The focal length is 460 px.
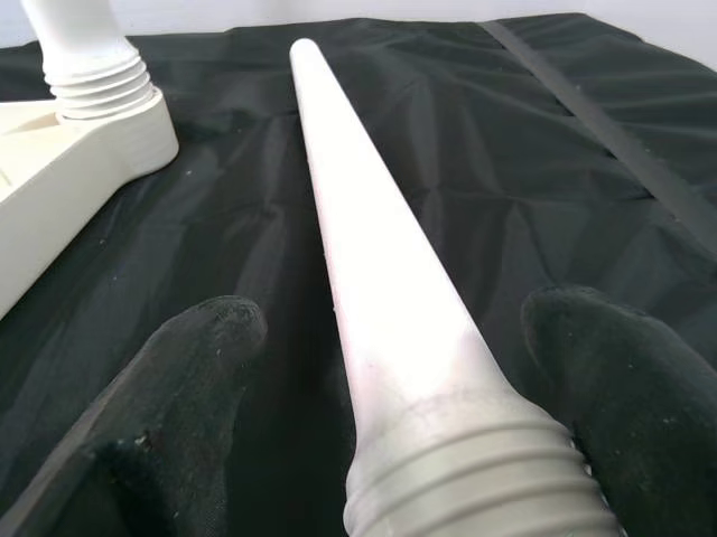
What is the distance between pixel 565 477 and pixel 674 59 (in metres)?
0.384

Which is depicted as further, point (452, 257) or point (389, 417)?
point (452, 257)

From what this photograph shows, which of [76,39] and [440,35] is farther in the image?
[440,35]

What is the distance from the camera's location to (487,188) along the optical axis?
0.202 m

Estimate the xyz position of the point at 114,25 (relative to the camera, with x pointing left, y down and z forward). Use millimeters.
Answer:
(118, -116, 216)

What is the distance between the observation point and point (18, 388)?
5.65 inches

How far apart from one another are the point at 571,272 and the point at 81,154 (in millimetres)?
218

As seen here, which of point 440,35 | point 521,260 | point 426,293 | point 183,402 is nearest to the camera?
point 183,402

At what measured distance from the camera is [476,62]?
0.333m

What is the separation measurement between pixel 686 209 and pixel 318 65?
213mm

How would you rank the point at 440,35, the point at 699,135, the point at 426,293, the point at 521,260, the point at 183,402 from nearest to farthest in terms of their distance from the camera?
the point at 183,402, the point at 426,293, the point at 521,260, the point at 699,135, the point at 440,35

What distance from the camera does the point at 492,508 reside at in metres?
0.061

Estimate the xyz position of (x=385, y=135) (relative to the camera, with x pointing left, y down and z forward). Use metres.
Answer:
(-0.016, -0.071, 0.250)

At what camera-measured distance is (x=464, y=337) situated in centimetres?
9.5

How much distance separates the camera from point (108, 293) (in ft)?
0.567

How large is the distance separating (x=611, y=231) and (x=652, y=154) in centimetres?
7.9

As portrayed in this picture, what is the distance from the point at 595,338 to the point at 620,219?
0.421ft

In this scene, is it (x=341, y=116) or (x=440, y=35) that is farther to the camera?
(x=440, y=35)

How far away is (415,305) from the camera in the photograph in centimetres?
10.7

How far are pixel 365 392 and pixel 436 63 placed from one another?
30.1 centimetres

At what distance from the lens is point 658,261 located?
16.3 cm

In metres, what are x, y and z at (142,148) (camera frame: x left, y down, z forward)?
(0.112, -0.060, 0.233)

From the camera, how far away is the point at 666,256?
0.537 ft
